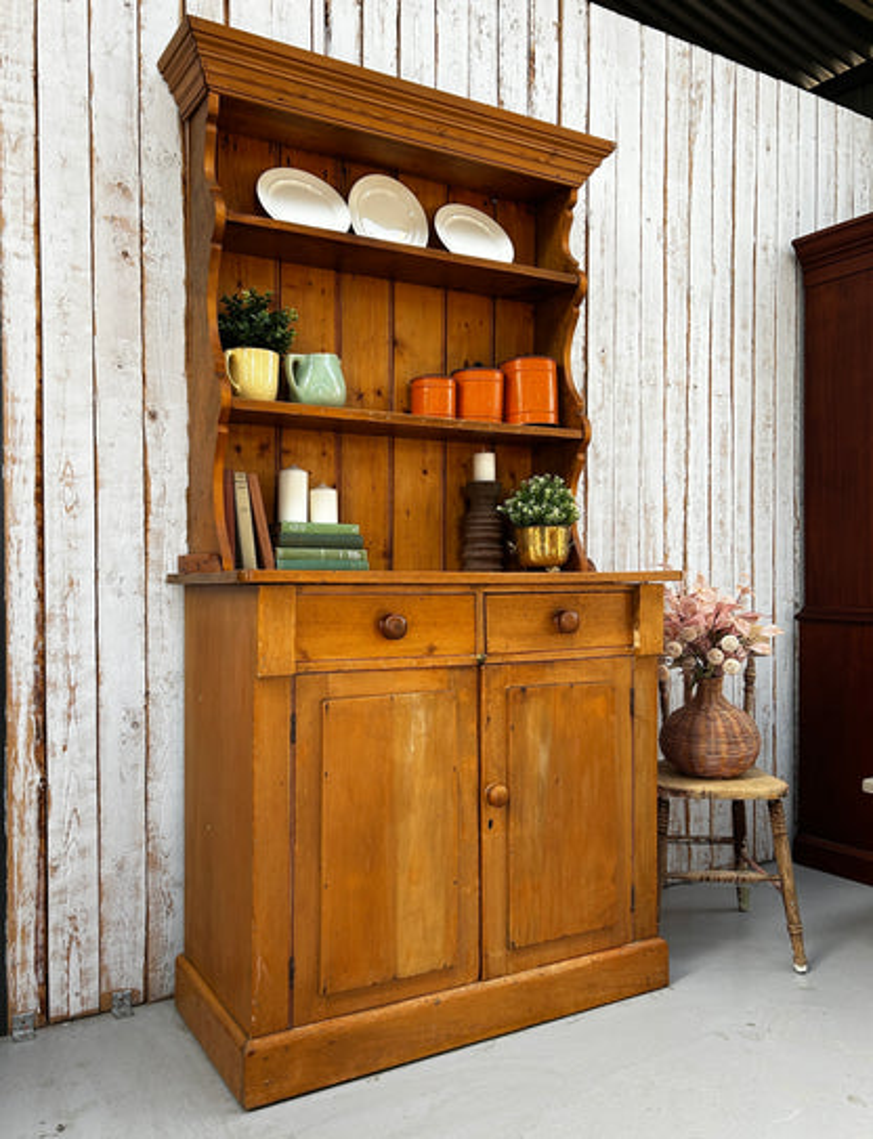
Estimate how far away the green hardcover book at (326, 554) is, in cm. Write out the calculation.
Endpoints: (275, 554), (367, 554)
Physical size ≈ 21.0 cm
Size in the image = 367 - 275 = 92 px
Focal length ≈ 900 px
Depth = focal length × physical size / size in the image = 900 × 21.0 / 92 = 205.4 cm
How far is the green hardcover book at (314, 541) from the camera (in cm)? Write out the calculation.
Endpoints: (276, 539), (363, 541)
Physical size ≈ 20.1 cm
Size in the image = √((363 - 276)² + (541 - 539)²) = 87 px
Depth = focal length × physical size / size in the image = 900 × 20.1 / 87 = 207.9 cm
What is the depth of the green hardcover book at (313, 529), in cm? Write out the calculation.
Endpoints: (276, 526), (360, 530)
Physical size ≈ 19.4 cm
Size in the image = √((360 - 276)² + (530 - 526)²) = 84 px
Depth = focal length × physical size / size in the image = 900 × 19.4 / 84 = 207.9 cm
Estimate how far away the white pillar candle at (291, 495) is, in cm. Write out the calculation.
Endpoints: (293, 467), (293, 523)
Physical size ≈ 13.4 cm
Size in the image = 523 - 467 = 56 px
Depth = focal length × physical size / size in the image = 900 × 13.4 / 56 = 215.4 cm
